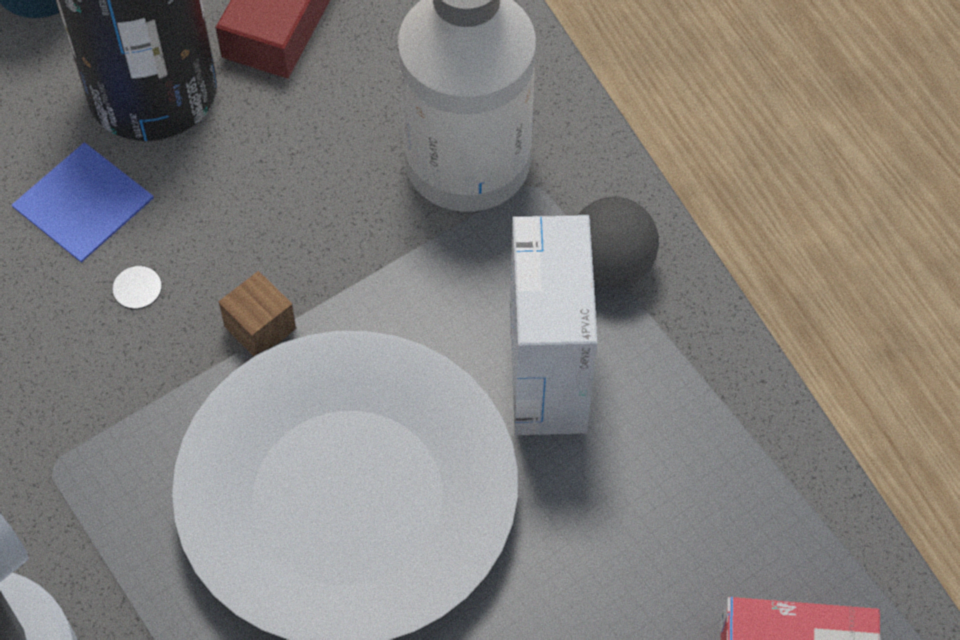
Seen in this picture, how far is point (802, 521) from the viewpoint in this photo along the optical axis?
84.9cm

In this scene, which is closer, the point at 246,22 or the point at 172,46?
the point at 172,46

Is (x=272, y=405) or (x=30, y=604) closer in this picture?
(x=30, y=604)

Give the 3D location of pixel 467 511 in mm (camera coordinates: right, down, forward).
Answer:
(-6, 85, 839)

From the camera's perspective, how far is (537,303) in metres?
0.802

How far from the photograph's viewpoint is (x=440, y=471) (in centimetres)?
85.6

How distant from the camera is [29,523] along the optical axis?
849 millimetres

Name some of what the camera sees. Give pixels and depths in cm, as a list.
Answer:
- ball [620,241]: 87.4 cm
- block [257,314]: 87.2 cm

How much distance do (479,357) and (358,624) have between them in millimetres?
148

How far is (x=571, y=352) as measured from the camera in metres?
0.800

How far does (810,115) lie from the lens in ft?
6.498

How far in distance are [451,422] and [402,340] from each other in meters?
0.045

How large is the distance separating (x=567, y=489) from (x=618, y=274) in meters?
0.104

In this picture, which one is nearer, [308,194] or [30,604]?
[30,604]

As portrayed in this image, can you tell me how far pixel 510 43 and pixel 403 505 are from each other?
0.694ft

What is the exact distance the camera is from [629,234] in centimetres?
87.5

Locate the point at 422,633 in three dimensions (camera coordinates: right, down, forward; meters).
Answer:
(-0.025, 0.136, 0.823)

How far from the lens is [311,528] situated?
842 millimetres
